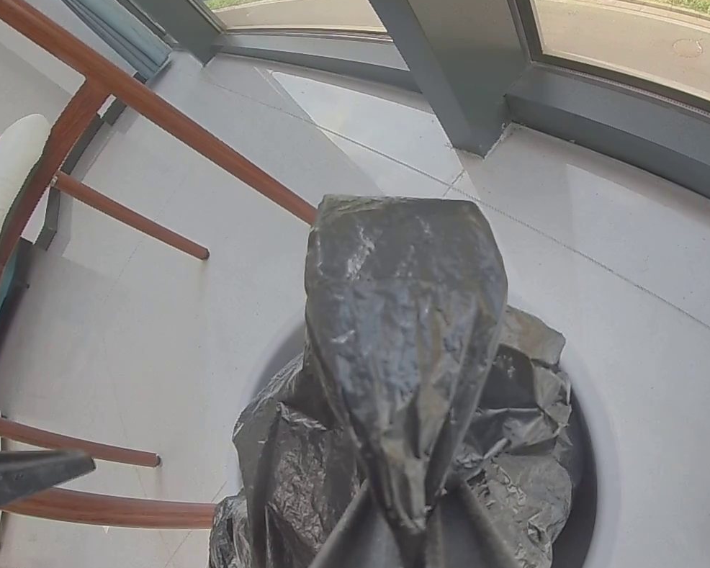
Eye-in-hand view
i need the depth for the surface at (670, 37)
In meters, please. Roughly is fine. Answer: Around 0.26 m.
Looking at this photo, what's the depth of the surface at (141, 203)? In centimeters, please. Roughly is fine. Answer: Around 116 cm.
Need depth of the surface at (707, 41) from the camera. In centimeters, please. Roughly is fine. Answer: Around 23 cm.
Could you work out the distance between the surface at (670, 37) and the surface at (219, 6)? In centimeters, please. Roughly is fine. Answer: Around 142 cm.
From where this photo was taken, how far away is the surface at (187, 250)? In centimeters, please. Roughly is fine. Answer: Around 77 cm.
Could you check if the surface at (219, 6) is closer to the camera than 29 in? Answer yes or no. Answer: No.
